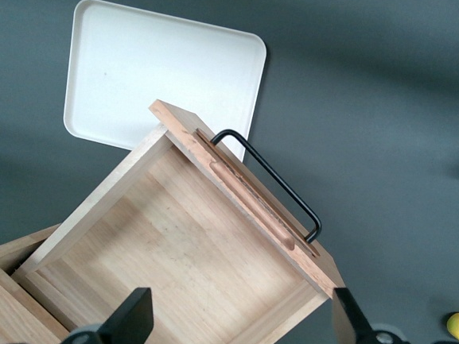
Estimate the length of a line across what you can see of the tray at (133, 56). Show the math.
Physical span ≈ 38.1 cm
Opposite edges: (69, 64), (254, 105)
Apparent span = √((254 − 69)² + (105 − 64)²) = 189 px
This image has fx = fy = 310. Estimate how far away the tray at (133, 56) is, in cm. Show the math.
Depth = focal length × physical span / apparent span = 310 × 38.1 / 189 = 62.5 cm
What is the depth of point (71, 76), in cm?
61.3
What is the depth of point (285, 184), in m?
0.352
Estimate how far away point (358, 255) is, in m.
0.630
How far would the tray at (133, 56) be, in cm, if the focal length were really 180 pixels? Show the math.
Depth = focal length × physical span / apparent span = 180 × 38.1 / 189 = 36.3 cm
